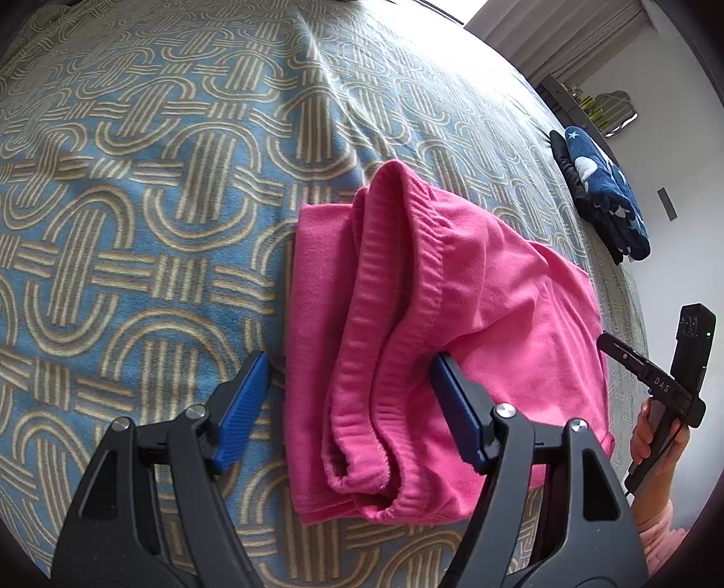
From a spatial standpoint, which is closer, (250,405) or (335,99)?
(250,405)

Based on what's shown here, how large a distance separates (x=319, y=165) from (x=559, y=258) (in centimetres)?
22.1

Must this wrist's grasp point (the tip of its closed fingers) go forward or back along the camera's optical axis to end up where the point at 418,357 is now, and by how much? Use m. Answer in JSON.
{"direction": "back", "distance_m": 0.030}

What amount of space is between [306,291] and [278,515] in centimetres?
9.3

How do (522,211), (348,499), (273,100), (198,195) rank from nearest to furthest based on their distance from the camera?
(348,499) → (198,195) → (273,100) → (522,211)

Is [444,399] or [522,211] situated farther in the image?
[522,211]

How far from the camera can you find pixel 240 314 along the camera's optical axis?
0.341ft

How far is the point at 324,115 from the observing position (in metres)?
0.153

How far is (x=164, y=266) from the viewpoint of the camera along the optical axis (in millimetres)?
96

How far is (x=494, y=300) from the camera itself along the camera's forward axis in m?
0.135

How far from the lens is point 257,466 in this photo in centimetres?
8.7

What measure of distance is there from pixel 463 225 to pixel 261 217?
0.307ft

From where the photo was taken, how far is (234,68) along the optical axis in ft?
0.481

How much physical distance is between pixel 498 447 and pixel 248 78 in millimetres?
244

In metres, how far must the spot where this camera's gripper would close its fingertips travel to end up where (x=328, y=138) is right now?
0.126

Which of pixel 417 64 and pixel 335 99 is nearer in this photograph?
pixel 335 99

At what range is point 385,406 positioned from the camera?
0.300ft

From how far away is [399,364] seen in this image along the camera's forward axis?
0.311 ft

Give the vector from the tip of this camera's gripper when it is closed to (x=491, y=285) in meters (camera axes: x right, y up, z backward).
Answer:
(0.076, 0.036, -0.006)

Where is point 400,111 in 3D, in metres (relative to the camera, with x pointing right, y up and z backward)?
(0.043, 0.150, -0.201)

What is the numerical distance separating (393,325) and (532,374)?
0.122m

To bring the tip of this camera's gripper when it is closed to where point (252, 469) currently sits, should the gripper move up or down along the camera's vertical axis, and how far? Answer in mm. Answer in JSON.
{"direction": "down", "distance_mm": 35}

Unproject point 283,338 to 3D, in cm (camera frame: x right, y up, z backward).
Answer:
(-2.7, -2.1, -10.9)

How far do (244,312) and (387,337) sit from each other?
56 millimetres

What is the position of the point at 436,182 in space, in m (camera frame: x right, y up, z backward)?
(0.062, 0.076, -0.183)

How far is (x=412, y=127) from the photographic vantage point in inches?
7.79

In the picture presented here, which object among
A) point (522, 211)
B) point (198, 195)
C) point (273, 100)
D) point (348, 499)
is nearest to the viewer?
point (348, 499)
